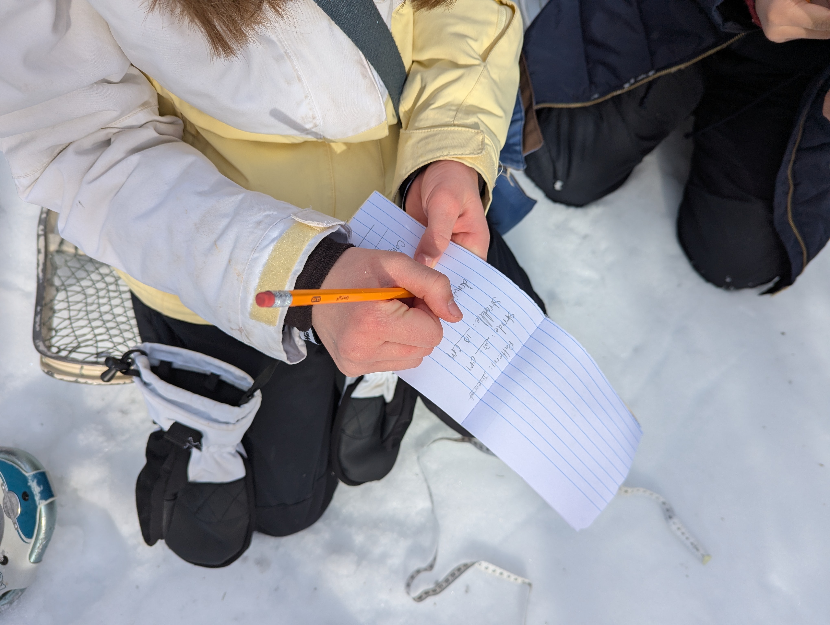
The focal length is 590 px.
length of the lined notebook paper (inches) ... 9.9
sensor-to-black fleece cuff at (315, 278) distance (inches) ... 13.5
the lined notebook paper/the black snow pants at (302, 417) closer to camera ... lined notebook paper
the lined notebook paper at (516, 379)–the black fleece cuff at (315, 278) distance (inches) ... 5.7
